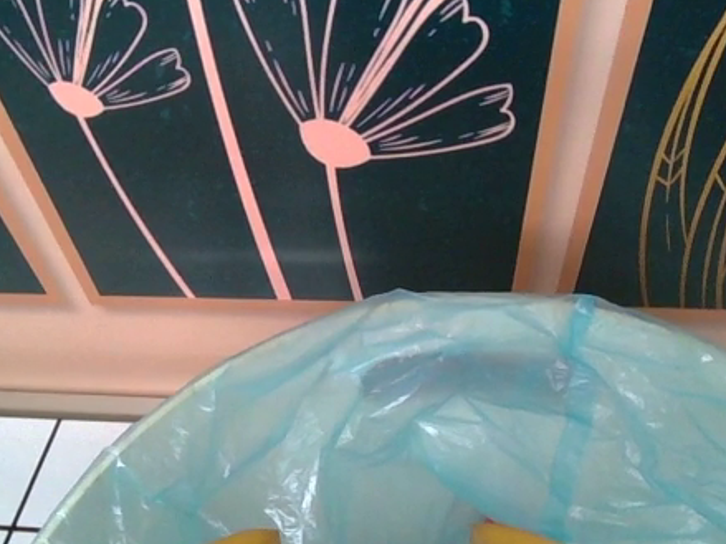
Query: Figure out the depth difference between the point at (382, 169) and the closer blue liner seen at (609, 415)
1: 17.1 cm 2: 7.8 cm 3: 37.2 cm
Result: 1: 17.1 cm
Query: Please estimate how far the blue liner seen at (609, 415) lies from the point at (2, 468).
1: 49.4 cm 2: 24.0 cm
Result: 1: 49.4 cm
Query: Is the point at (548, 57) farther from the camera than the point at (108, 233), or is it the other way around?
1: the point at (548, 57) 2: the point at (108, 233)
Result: 2: the point at (108, 233)
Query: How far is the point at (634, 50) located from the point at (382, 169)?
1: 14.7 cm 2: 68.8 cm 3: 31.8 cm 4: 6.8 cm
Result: 1: 14.7 cm
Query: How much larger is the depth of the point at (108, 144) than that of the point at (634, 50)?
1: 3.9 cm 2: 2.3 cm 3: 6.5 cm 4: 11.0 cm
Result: 3: 6.5 cm
